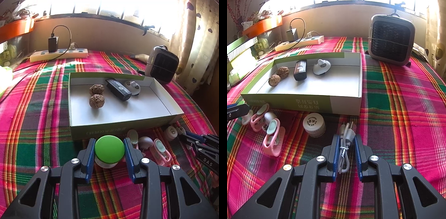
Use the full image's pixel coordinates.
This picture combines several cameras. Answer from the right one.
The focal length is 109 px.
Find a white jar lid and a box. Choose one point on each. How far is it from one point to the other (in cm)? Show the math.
White jar lid: pixel (314, 125), depth ≈ 12.5 cm
Box: pixel (304, 102), depth ≈ 14.2 cm
Gap across the image ≈ 3.5 cm
Depth gap = 14.2 - 12.5 = 1.7 cm
Distance = sqrt(gap across the image^2 + depth gap^2) = sqrt(3.5^2 + 1.7^2) = 3.9 cm
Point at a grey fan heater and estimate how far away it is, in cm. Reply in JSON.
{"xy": [391, 39], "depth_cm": 20.4}
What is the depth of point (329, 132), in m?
0.139
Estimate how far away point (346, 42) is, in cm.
39.2
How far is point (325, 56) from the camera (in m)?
0.229
